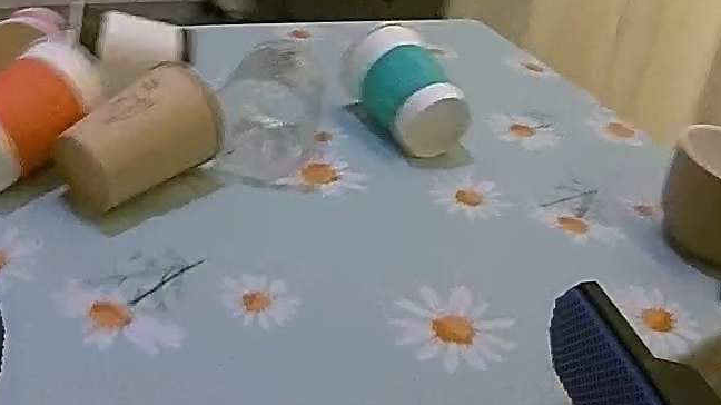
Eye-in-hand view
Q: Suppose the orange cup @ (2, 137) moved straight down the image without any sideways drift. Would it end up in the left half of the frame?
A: yes
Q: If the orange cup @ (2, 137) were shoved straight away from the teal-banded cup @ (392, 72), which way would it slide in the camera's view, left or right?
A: left
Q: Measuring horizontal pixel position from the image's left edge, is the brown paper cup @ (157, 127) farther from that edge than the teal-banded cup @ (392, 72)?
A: no
